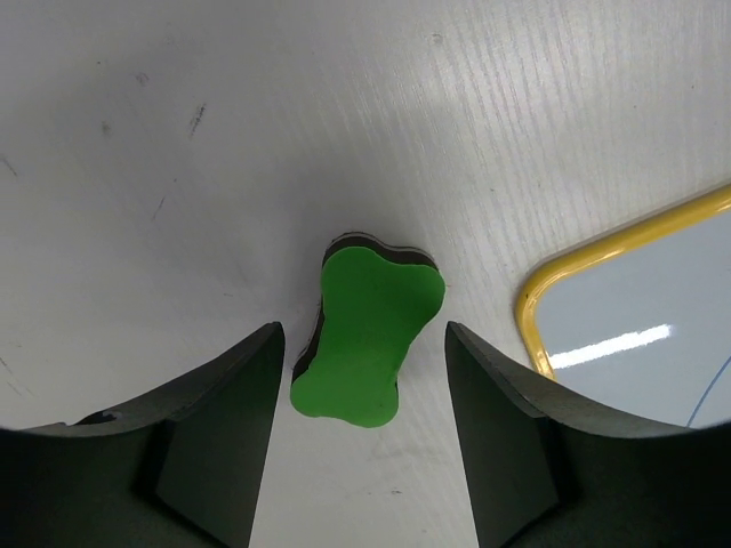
### How far do the fingertips need to slide left or right to match up with the eraser at pixel x=366, y=337? [centimeters]
right: 0.1 cm

### Quick one: depth of the eraser at pixel x=366, y=337? [centimeters]
about 15.4 cm

